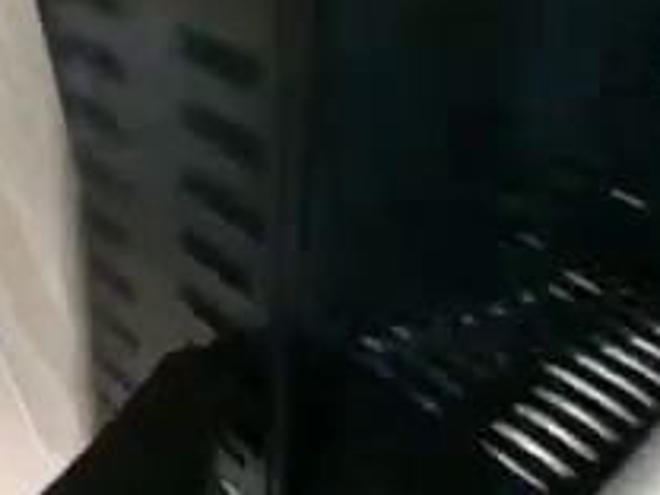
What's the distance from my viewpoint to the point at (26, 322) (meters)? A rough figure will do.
Maybe 0.24m.

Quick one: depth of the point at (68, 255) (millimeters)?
About 240mm.

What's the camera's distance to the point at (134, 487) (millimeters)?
That's 71mm.

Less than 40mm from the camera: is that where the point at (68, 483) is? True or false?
false

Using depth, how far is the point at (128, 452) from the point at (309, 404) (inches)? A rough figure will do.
About 1in apart.

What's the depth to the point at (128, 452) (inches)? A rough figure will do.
It's about 3in away.

